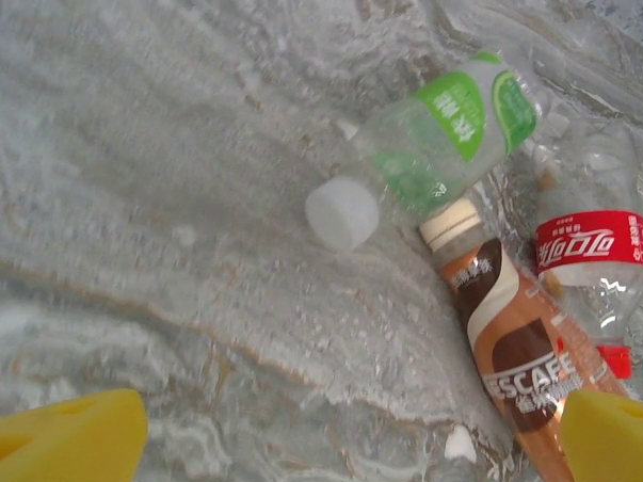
- When listing objects in order starting from the image's right edge, does the brown coffee bottle at column 534, row 356 come after or before the gripper?
= before
- Reading the picture like a line of English text, which of the red label at column 605, row 235 or the green label at column 451, row 96 would you reach last?
= the red label
- In the camera image, which side of the brown coffee bottle at column 534, row 356, right or left, is the one farther from the gripper?
= right
- Which would be the incorrect pick if the instruction was 'take the one on the right in this view', the green label at column 451, row 96 or the red label at column 605, row 235?
= the green label
